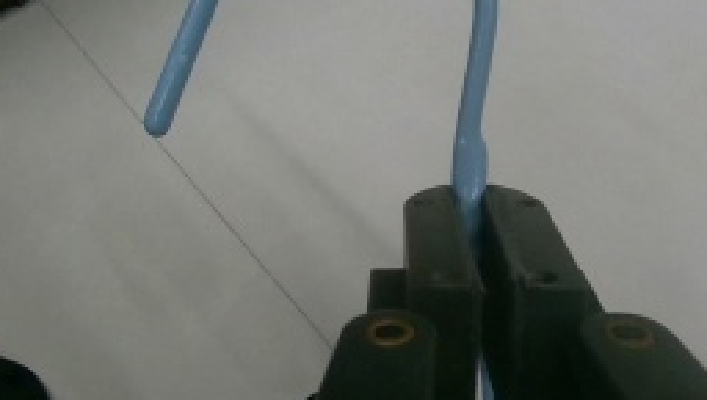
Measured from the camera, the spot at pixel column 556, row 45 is 206 millimetres away.
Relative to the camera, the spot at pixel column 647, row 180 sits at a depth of 184 millimetres.
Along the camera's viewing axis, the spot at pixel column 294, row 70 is 211 millimetres out.
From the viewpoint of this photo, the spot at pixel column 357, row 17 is 218 millimetres away.
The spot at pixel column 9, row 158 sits 206 millimetres from the camera.
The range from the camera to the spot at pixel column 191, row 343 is 177 millimetres.
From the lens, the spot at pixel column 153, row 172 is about 200 millimetres away.
